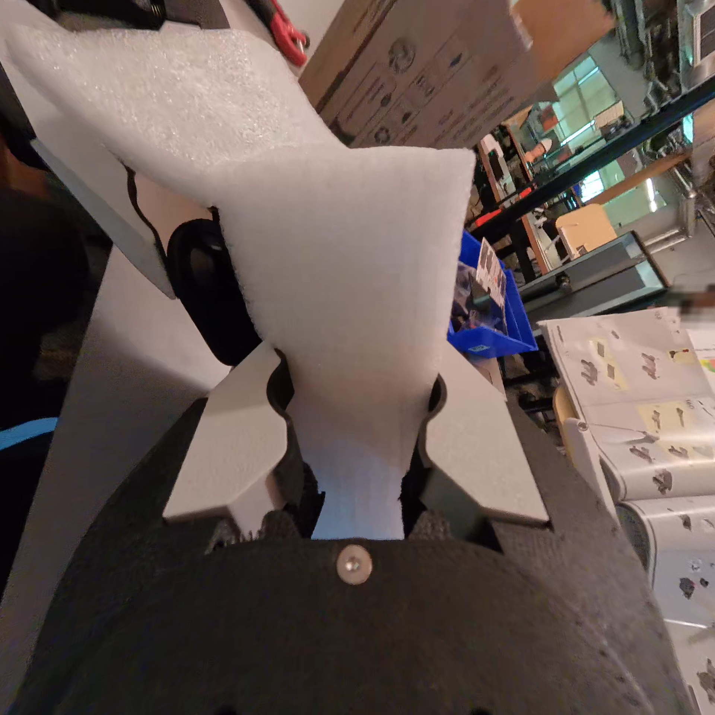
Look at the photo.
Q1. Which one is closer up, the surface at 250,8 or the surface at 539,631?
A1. The surface at 539,631

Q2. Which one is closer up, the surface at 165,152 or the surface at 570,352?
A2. The surface at 165,152

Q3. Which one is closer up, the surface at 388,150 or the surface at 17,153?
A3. The surface at 388,150

